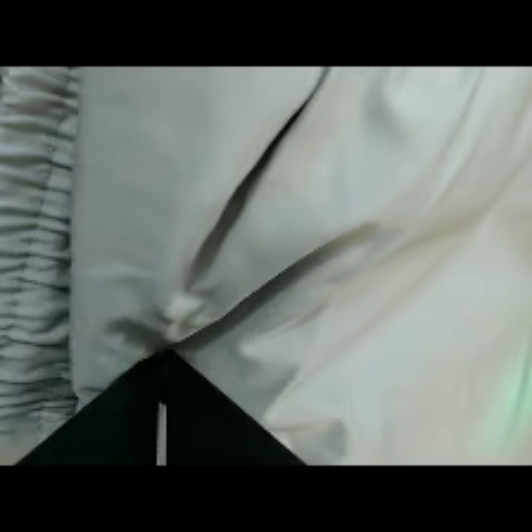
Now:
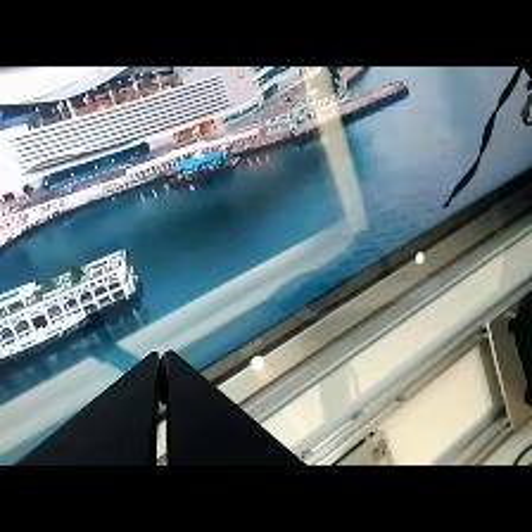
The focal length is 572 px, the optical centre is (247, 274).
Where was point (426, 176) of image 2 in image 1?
out of view
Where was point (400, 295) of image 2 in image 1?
out of view
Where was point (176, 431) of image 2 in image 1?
on the gripper
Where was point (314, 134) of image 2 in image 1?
out of view
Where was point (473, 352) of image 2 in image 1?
out of view
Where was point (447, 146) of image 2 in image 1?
out of view
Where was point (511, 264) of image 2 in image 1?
out of view
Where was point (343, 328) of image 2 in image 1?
out of view
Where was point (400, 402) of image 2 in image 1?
out of view
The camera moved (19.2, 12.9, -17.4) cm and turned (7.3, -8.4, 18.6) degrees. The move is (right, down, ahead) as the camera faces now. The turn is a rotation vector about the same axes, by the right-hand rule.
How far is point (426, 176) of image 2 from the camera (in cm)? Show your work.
Same point in image 1: out of view, so can't triangulate
Estimated depth ≈ 55.4 cm
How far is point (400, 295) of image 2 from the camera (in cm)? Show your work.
Same point in image 1: out of view, so can't triangulate
Estimated depth ≈ 55.4 cm
